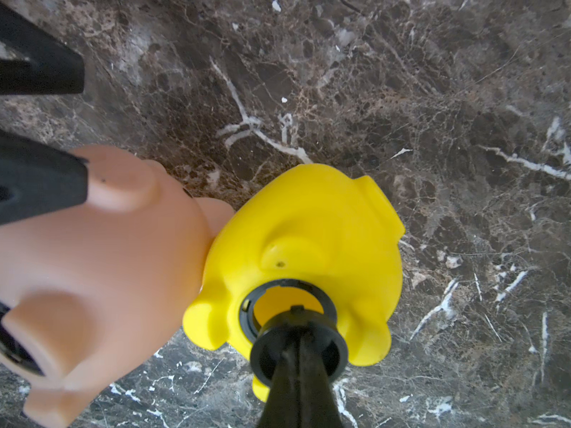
> How much do the fingers need to go left or right to get in line with the peach-pink piggy bank? Tell me briefly.
Best guess: 8.3 centimeters left.
> Camera distance of the peach-pink piggy bank? Tell me briefly.
Looks like 8.9 centimeters.
